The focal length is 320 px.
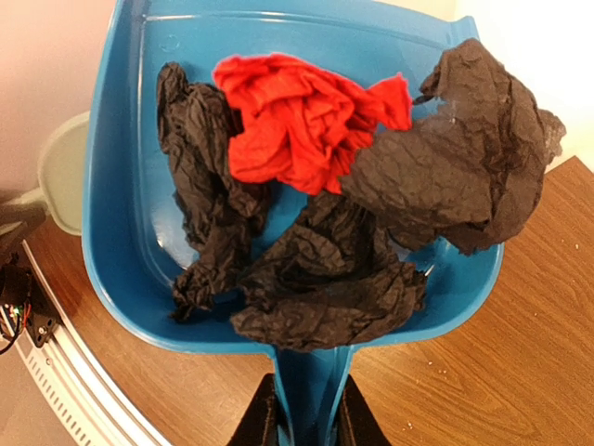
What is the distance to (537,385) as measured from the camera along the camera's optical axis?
0.29m

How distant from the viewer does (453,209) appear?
0.201 ft

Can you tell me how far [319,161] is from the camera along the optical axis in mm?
68

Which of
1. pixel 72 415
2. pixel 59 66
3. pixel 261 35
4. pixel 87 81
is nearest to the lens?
pixel 261 35

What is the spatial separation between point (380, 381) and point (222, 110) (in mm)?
331

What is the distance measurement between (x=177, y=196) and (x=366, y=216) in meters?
0.05

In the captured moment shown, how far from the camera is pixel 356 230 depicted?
0.07 meters

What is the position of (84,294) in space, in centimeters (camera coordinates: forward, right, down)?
(35.7, -30.0, 10.1)

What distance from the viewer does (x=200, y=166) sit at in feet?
0.25

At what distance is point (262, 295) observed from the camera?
0.232ft

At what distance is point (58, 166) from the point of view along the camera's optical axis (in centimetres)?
16.4

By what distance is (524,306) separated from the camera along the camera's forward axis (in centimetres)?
32.5

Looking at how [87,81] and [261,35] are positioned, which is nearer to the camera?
[261,35]

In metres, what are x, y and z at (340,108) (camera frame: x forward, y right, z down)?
(0.068, 0.009, -0.026)

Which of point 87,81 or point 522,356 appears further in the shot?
point 87,81

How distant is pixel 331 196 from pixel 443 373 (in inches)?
13.12

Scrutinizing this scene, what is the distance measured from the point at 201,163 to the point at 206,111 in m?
0.01

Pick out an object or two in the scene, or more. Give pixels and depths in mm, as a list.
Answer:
- blue dustpan (120, 185): 78 mm
